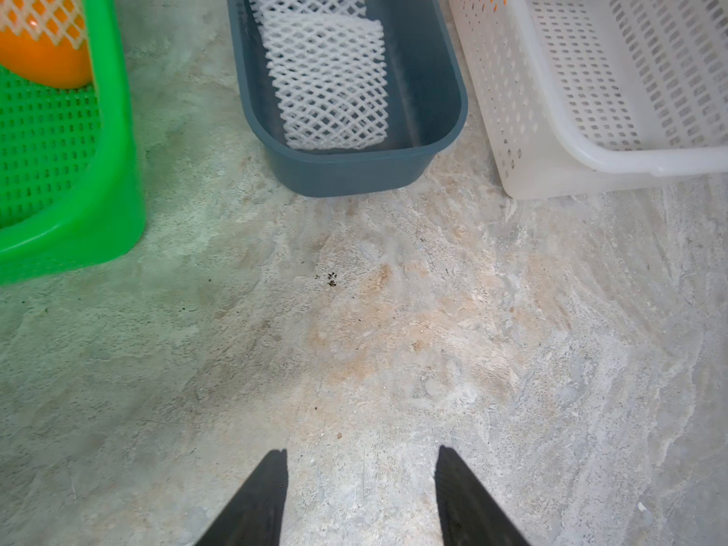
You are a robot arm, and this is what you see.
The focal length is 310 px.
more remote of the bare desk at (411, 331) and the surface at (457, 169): surface at (457, 169)
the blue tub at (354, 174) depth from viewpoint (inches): 8.9
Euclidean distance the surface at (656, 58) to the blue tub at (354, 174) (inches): 15.6
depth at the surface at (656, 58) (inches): 13.9
